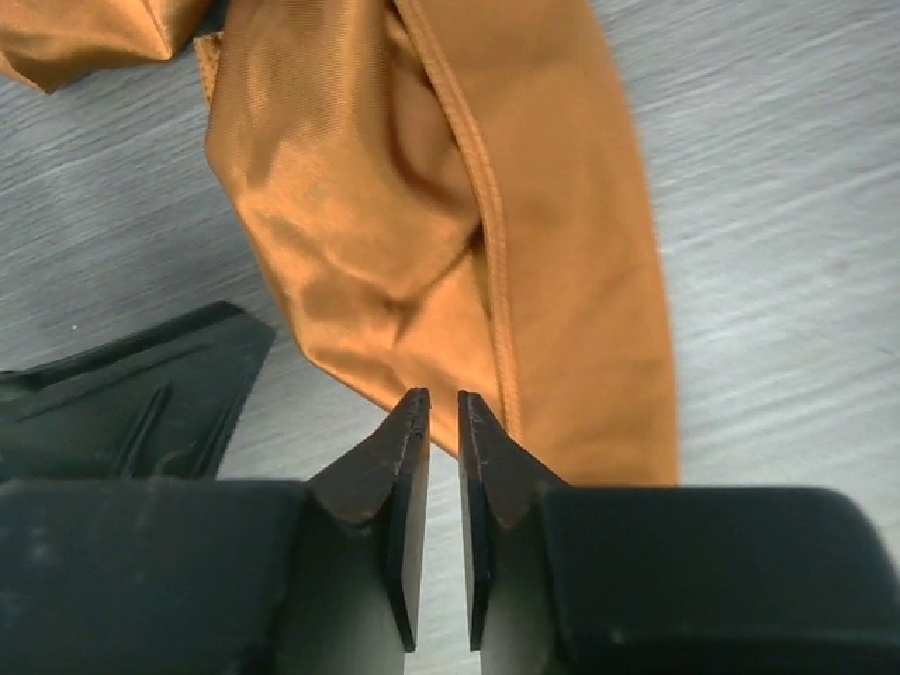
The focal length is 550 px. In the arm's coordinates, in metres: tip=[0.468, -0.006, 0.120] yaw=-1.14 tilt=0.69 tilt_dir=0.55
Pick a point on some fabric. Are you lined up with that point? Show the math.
Fabric: pixel (54, 41)
Where the gripper would land, going straight down: (466, 334)
Gap right in the image ≈ -0.149 m
Gap up in the image ≈ 0.112 m
Image right, in the arm's axes = (cos(yaw), sin(yaw)) = (cos(-1.14), sin(-1.14)) = (0.418, -0.909)
Image up, in the arm's axes = (-sin(yaw), cos(yaw)) = (0.909, 0.418)
Move = gap right * image right + gap up * image up = -0.149 * (0.418, -0.909) + 0.112 * (0.909, 0.418) = (0.040, 0.182) m
New position = tip + move = (0.468, -0.006) + (0.040, 0.182) = (0.508, 0.176) m
Distance to move = sqrt(0.040^2 + 0.182^2) = 0.186 m
Lined up (within 0.02 m)? 0.186 >= 0.02, so no
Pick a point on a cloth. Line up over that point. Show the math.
Cloth: pixel (380, 176)
Where the gripper would land, going straight down: (466, 334)
Gap right in the image ≈ -0.024 m
Gap up in the image ≈ 0.063 m
Image right, in the arm's axes = (cos(yaw), sin(yaw)) = (cos(-1.14), sin(-1.14)) = (0.418, -0.909)
Image up, in the arm's axes = (-sin(yaw), cos(yaw)) = (0.909, 0.418)
Move = gap right * image right + gap up * image up = -0.024 * (0.418, -0.909) + 0.063 * (0.909, 0.418) = (0.047, 0.048) m
New position = tip + move = (0.468, -0.006) + (0.047, 0.048) = (0.515, 0.042) m
Distance to move = sqrt(0.047^2 + 0.048^2) = 0.067 m
Lined up to begin with (within 0.02 m)? 0.067 >= 0.02, so no
